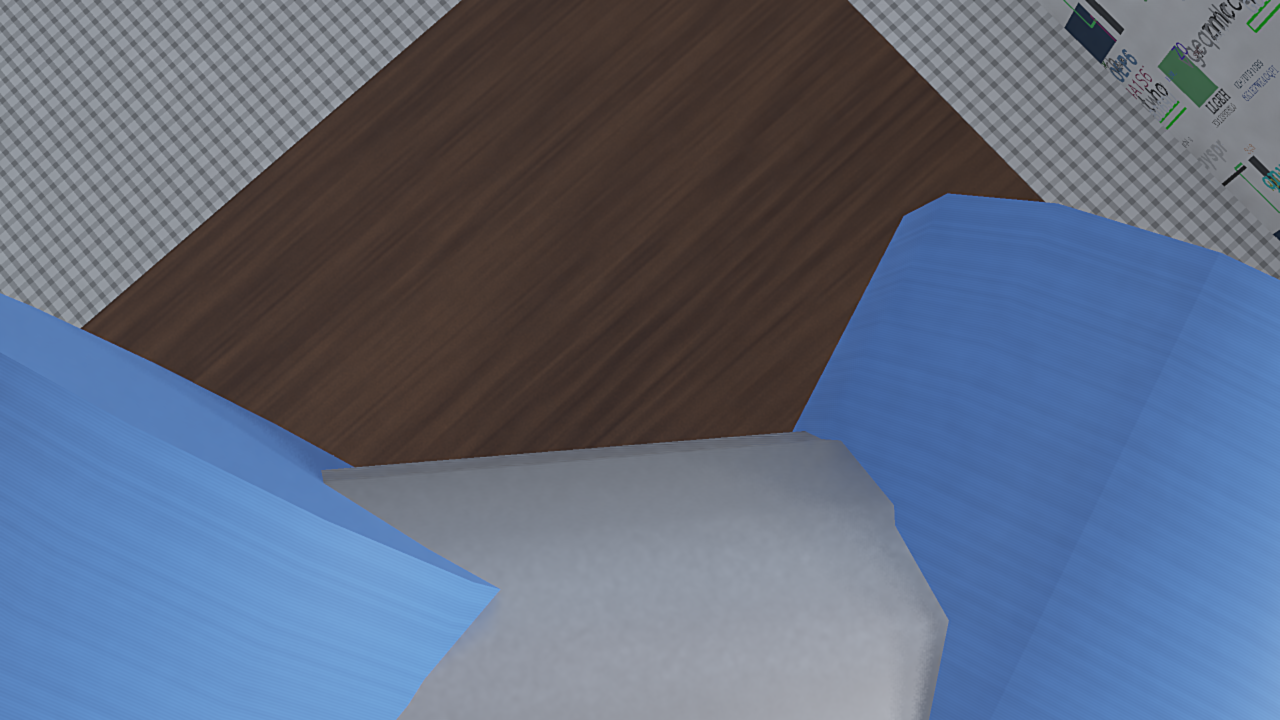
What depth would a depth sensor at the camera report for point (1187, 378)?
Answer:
Close to 18.1 cm.
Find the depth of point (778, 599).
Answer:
Depth: 18.2 cm.
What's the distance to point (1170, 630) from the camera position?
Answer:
Depth: 17.6 cm.
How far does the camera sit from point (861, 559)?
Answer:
That's 18.7 cm.
